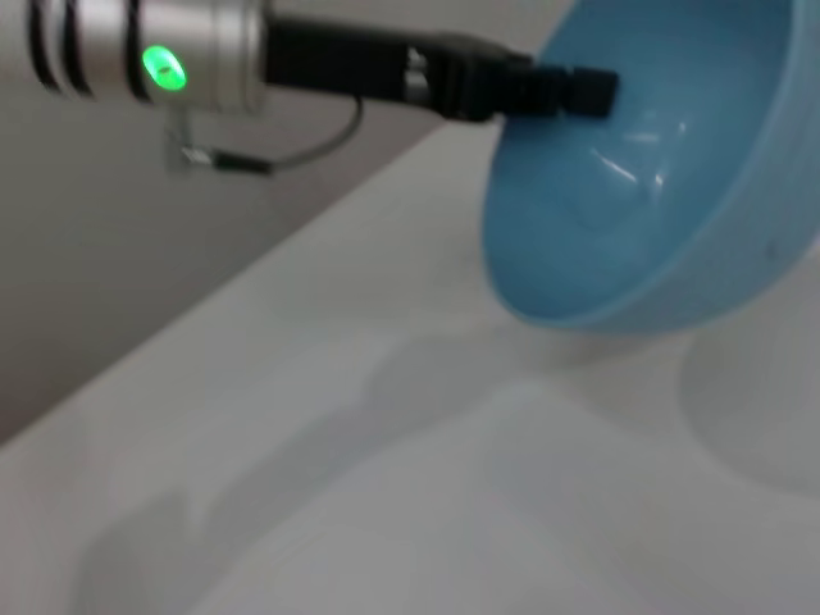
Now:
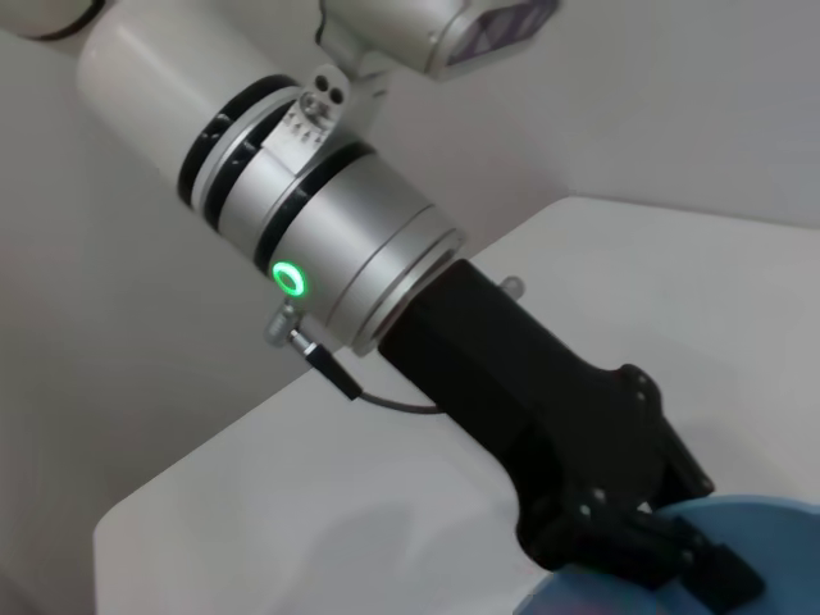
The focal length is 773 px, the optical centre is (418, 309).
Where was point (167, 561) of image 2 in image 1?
[16, 540]
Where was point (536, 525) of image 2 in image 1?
moved
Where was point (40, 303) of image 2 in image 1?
out of view
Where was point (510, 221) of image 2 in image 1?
[397, 144]
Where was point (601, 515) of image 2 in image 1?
moved
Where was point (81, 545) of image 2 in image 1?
out of view
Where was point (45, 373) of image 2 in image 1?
out of view
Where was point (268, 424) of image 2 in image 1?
[130, 381]
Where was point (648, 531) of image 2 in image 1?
moved
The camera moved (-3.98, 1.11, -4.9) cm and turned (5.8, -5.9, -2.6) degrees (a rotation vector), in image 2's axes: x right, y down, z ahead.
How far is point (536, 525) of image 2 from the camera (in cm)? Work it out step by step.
Match in image 1: it moved, so can't triangulate
Depth by eye ≈ 26.9 cm
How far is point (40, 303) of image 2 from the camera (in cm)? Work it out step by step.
Match in image 1: out of view, so can't triangulate
Depth by eye ≈ 111.5 cm
